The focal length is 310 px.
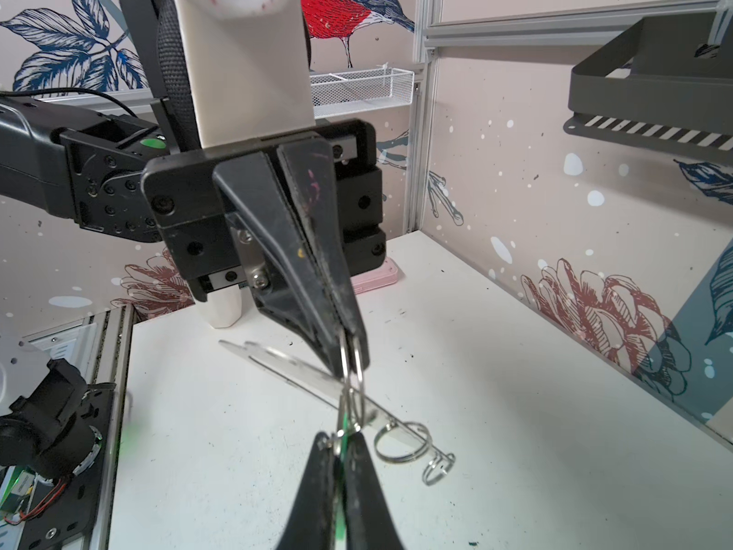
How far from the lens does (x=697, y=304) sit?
0.453m

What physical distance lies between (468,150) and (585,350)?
0.419m

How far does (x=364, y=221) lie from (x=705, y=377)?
0.571 m

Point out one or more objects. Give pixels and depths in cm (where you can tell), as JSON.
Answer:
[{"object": "white table", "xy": [472, 362], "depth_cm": 52.5}, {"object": "key ring", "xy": [402, 442]}, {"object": "green-tagged key", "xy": [342, 428], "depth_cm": 8.7}]

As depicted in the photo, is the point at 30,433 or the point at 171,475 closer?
the point at 30,433

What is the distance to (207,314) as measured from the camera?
55.7cm

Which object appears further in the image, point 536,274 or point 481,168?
point 481,168

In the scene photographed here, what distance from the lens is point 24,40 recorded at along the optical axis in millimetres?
391

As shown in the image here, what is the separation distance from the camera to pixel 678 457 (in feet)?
1.375

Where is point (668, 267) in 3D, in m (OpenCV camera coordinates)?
(0.414, -0.009, 0.468)

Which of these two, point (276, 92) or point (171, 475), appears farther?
point (171, 475)

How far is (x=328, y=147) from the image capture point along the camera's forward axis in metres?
0.119

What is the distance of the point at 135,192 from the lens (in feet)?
0.590

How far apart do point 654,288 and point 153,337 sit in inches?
32.87

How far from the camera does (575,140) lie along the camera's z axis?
0.518m

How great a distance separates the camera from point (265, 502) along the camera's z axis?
0.364 meters

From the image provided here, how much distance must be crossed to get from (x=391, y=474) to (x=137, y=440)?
35.8 centimetres

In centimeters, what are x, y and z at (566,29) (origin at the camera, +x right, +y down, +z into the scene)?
(27.0, -31.3, 44.5)
